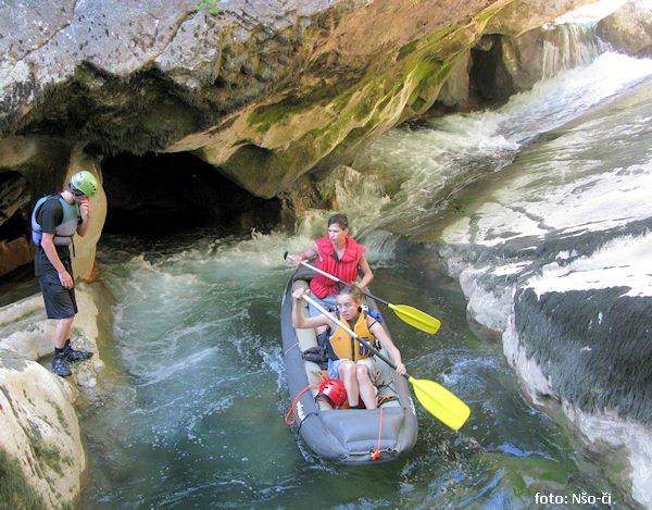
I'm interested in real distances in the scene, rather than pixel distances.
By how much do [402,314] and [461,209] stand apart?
2934mm

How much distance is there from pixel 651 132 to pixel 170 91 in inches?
238

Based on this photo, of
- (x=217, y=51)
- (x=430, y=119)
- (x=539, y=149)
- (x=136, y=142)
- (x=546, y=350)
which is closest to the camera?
(x=546, y=350)

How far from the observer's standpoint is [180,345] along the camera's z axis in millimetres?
5938

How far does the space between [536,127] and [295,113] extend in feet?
19.7

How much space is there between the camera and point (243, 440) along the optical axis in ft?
14.6

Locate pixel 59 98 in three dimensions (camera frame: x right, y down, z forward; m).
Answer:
(-2.24, -1.31, 4.91)

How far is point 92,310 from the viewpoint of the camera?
5.89 meters

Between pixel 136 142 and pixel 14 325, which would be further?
pixel 136 142

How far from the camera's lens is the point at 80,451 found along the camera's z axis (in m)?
4.00

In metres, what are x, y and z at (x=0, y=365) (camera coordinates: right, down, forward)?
(-2.04, 0.70, 3.67)

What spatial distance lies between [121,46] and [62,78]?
0.54 m

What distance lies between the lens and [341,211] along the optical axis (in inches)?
383

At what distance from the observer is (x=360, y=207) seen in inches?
384

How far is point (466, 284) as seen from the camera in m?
6.12

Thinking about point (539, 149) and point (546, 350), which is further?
point (539, 149)

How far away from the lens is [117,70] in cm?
485

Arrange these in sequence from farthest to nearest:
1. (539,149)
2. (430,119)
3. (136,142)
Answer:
(430,119), (539,149), (136,142)

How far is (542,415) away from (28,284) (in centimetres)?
583

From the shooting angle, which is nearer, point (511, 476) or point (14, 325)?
point (511, 476)

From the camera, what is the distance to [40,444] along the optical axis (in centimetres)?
353

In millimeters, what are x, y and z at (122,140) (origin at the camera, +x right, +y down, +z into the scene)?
(-2079, -1164, 5969)

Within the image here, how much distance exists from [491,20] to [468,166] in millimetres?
2488
